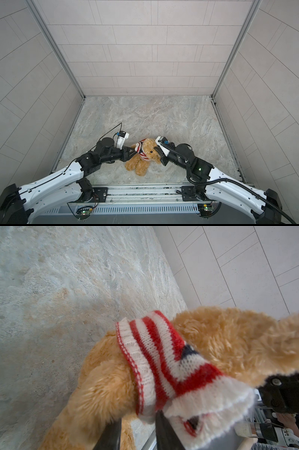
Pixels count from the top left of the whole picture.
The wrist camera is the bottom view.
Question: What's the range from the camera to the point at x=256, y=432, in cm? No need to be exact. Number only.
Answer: 54

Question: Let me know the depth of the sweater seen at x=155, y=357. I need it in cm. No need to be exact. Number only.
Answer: 8

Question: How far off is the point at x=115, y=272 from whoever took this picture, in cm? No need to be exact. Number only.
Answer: 34

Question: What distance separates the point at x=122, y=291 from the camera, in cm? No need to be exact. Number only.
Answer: 34

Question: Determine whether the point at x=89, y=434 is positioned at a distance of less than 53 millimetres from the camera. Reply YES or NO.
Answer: NO

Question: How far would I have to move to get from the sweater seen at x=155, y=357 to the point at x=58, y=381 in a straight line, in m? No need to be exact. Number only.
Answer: 0.17

